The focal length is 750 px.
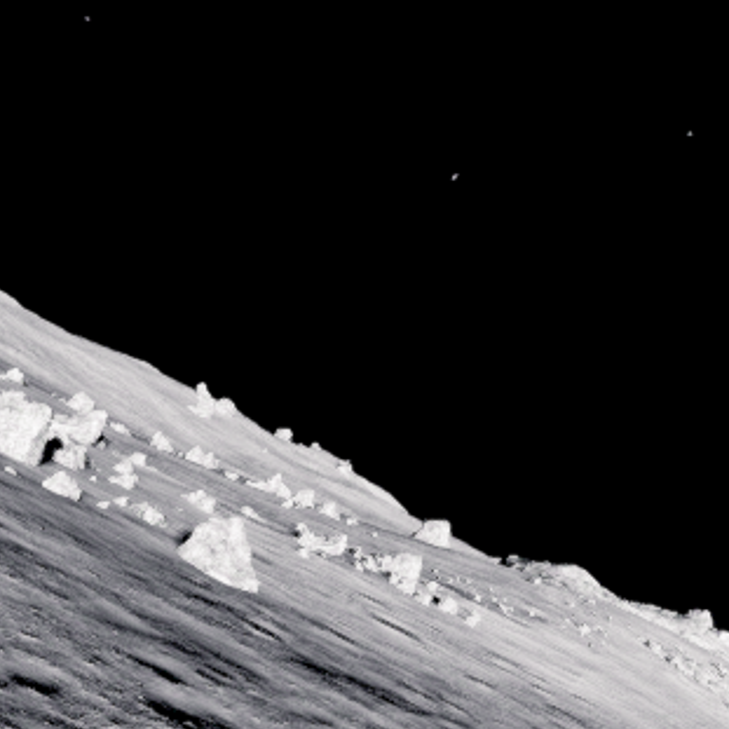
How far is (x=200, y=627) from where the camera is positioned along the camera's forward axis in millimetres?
10168

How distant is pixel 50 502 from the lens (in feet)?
44.9

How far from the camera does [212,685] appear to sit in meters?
7.78

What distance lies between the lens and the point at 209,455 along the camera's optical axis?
5614 cm

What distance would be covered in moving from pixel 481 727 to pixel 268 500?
26881 mm

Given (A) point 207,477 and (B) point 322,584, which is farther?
(A) point 207,477

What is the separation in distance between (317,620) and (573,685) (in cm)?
1480

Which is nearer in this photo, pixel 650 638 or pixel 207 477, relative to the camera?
pixel 207 477

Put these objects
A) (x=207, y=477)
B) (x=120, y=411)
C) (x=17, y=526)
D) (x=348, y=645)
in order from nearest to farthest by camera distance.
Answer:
(x=17, y=526)
(x=348, y=645)
(x=207, y=477)
(x=120, y=411)

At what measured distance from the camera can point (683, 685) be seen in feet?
141

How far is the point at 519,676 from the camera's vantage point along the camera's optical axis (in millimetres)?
22301

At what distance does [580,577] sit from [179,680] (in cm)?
6120

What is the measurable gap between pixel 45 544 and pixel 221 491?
2320cm

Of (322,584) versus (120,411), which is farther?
(120,411)

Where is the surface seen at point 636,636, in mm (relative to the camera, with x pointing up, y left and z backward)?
(-19433, -19254, -49800)

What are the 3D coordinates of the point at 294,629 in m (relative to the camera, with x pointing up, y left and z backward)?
(-5.03, 1.31, -13.45)

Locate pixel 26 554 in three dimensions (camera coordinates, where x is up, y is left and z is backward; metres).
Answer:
(-2.45, 4.21, -9.28)

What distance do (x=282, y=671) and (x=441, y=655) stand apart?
34.9 feet

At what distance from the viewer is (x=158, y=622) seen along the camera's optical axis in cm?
926

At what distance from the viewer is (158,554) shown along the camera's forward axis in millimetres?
14001

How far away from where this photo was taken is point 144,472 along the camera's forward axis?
90.5ft

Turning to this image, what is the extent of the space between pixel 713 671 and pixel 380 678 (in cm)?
4777

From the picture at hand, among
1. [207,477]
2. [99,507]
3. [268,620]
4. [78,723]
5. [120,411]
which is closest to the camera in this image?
[78,723]
